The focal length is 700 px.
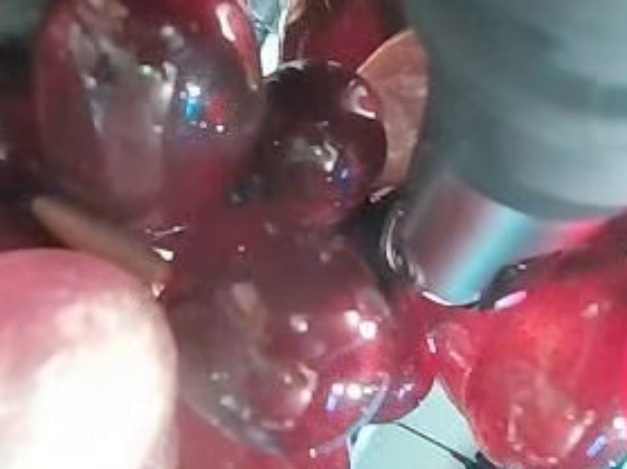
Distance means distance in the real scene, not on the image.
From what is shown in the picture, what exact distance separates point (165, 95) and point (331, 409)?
40 millimetres

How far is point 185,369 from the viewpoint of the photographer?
8.0 centimetres

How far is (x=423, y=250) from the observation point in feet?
0.267

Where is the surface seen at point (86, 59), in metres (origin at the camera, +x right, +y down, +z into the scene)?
(-0.024, -0.019, 0.072)

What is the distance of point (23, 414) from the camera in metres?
0.066

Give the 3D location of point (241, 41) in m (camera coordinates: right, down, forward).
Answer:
(-0.008, -0.022, 0.077)

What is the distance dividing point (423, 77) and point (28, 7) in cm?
5.4

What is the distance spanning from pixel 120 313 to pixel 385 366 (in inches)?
1.32

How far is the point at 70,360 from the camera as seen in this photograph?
0.225 feet

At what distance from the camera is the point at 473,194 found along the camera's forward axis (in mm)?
70

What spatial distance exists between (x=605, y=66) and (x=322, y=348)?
4.1 centimetres

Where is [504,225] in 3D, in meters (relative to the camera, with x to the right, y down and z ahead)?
(0.019, -0.001, 0.071)

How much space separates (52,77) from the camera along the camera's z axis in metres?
0.074

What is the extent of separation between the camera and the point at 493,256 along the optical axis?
0.077 m

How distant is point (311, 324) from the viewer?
7.9cm

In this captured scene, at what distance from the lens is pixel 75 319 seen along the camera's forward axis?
7.0 centimetres
